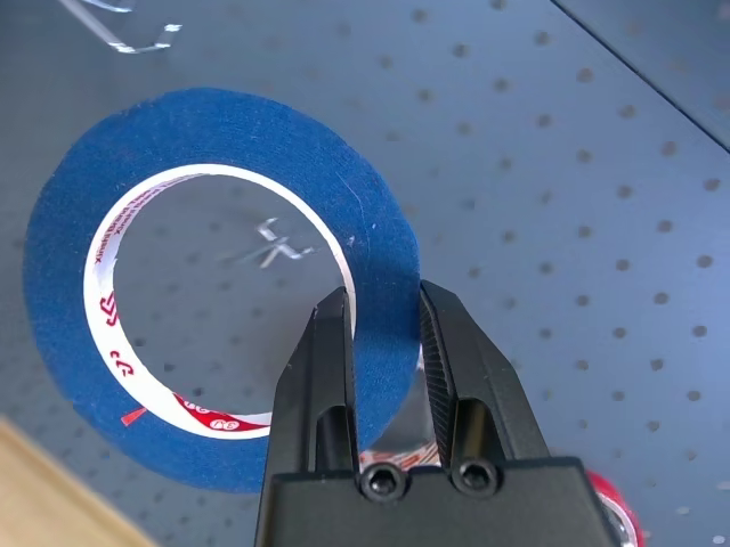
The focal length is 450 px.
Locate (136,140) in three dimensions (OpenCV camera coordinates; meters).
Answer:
(-0.063, -0.037, 0.125)

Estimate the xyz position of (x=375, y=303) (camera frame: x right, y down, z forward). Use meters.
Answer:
(0.005, 0.009, 0.129)

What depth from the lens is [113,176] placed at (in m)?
0.127

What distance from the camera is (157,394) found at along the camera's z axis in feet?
0.474

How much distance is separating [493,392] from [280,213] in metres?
0.204

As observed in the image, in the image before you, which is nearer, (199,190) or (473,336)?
(473,336)

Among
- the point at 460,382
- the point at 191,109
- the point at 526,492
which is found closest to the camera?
the point at 526,492

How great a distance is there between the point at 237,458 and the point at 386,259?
0.077 meters

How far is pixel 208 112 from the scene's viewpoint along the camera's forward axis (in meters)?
0.123

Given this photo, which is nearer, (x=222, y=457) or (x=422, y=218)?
(x=222, y=457)

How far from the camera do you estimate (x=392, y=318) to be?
0.130 m

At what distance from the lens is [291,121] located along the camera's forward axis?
0.403ft

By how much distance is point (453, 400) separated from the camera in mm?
87

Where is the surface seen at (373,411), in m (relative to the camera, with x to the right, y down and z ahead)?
(0.004, 0.041, 0.134)

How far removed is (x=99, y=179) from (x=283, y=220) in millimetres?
145

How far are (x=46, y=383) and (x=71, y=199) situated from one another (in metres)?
0.288

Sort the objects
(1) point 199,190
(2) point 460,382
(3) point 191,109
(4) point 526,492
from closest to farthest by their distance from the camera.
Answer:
(4) point 526,492, (2) point 460,382, (3) point 191,109, (1) point 199,190

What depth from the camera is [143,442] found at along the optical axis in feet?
0.450

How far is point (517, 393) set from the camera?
3.42 inches

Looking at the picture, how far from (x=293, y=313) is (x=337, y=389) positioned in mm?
204

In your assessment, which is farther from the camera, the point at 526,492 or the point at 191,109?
the point at 191,109

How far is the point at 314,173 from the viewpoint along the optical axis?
125 mm

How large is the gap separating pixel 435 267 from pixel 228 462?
17.7 cm
